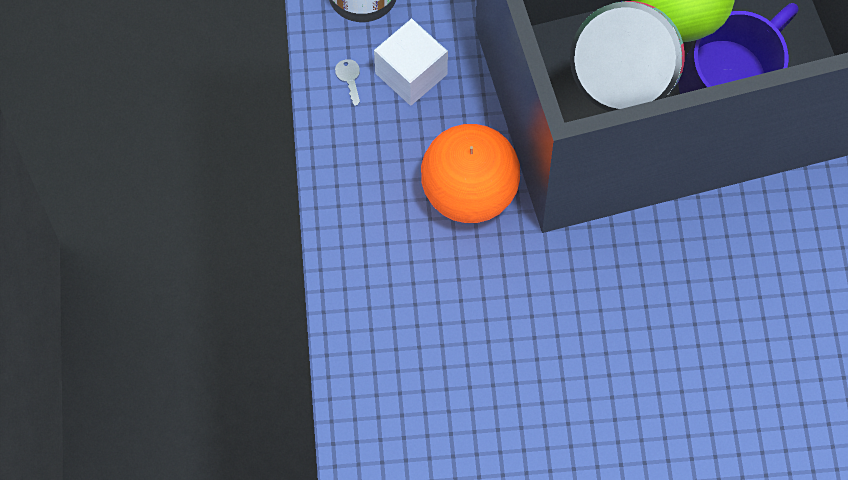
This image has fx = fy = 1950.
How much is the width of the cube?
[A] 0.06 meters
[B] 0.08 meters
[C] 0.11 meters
A
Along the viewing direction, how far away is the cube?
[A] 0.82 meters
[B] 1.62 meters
B
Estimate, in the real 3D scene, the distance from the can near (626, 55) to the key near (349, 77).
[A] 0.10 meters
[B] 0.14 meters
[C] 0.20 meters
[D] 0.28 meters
D
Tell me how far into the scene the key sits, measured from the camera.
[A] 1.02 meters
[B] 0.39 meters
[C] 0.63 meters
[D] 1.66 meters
D
